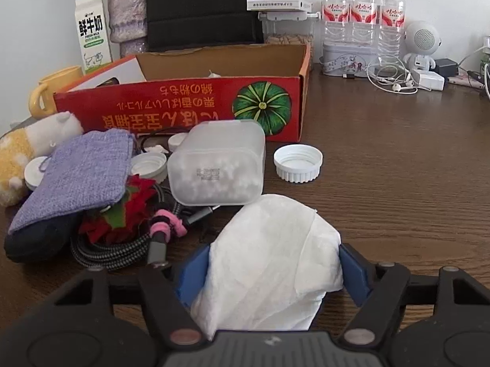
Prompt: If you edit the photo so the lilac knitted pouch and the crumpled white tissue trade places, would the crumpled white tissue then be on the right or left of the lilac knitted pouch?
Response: left

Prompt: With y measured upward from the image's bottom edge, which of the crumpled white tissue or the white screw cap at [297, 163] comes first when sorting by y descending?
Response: the white screw cap

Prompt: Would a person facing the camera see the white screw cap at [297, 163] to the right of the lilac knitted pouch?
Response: no

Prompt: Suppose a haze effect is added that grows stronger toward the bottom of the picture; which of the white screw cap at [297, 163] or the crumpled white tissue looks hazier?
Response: the crumpled white tissue

